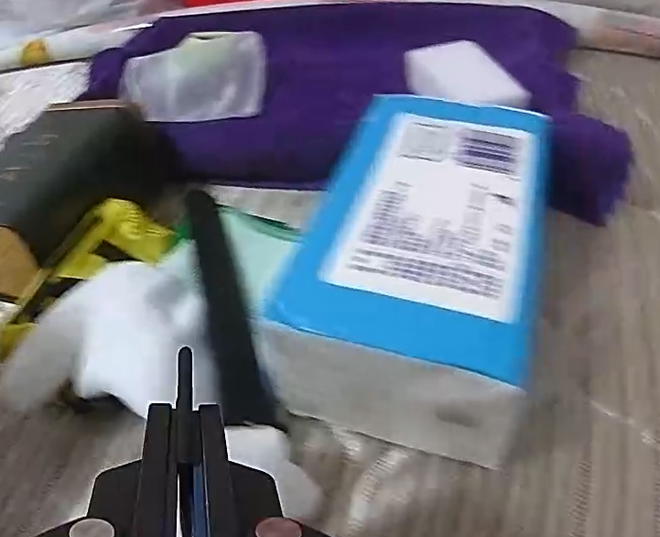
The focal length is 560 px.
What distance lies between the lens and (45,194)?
0.822ft

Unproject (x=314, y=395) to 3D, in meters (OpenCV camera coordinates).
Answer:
(-0.005, 0.046, 0.201)

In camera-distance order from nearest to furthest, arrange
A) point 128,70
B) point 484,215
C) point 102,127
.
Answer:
point 484,215, point 102,127, point 128,70

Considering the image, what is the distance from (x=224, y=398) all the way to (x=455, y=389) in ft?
0.28

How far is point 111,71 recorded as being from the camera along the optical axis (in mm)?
410

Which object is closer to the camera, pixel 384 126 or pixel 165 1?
pixel 384 126

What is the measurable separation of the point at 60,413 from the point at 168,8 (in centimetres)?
50.0

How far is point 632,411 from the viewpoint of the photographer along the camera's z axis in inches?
8.11

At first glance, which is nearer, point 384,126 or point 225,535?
point 225,535

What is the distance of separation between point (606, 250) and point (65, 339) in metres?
0.26

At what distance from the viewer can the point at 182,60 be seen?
15.96 inches

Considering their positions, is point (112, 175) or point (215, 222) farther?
point (112, 175)

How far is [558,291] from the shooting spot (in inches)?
10.06

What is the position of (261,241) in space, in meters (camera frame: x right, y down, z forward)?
(-0.032, -0.012, 0.259)

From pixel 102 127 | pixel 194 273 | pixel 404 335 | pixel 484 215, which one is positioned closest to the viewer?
pixel 404 335

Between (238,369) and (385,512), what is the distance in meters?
0.08

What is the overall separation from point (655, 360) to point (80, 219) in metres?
0.29

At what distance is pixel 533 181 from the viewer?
21.9 cm

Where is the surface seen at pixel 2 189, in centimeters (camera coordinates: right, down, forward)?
(-16.7, -4.3, 25.3)

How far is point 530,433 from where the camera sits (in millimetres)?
206

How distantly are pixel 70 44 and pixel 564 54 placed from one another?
1.620 feet

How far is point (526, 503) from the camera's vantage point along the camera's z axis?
186 mm

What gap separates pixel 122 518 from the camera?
0.08m
